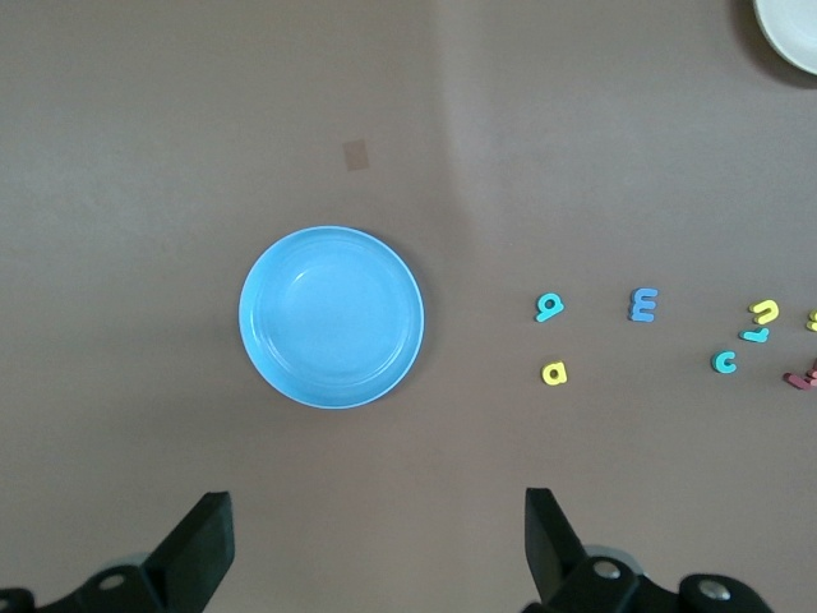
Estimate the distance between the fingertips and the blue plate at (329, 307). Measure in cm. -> 39.6 centimetres
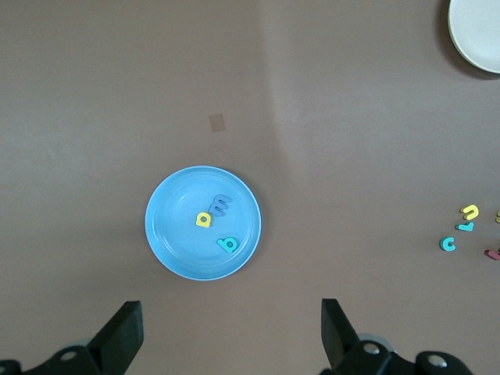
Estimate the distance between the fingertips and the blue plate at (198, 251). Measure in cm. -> 38.8 centimetres
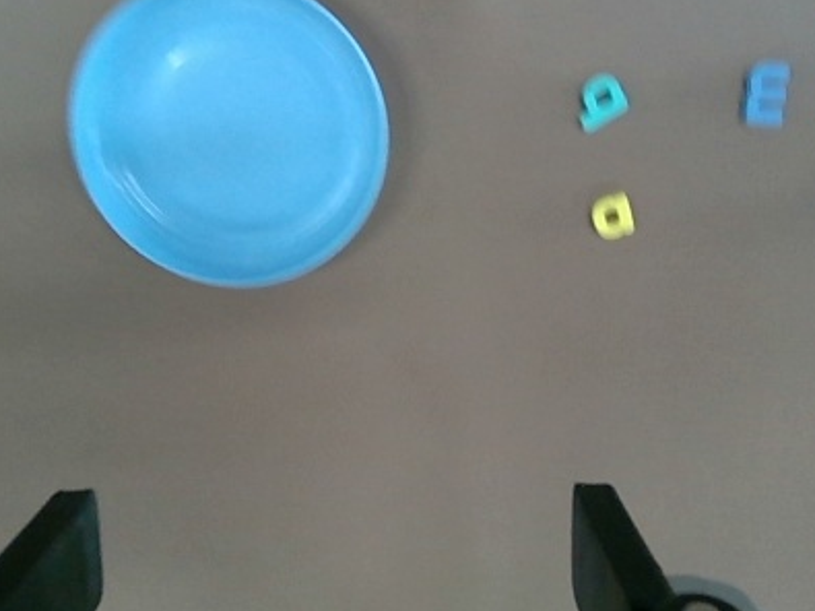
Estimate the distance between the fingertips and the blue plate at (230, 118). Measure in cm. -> 38.1 centimetres
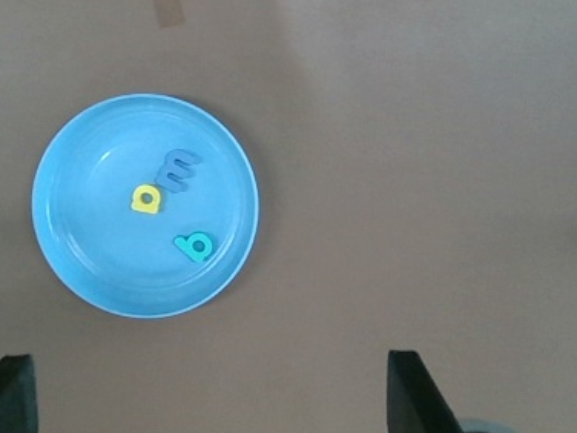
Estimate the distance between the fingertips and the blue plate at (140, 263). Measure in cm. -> 39.3 centimetres
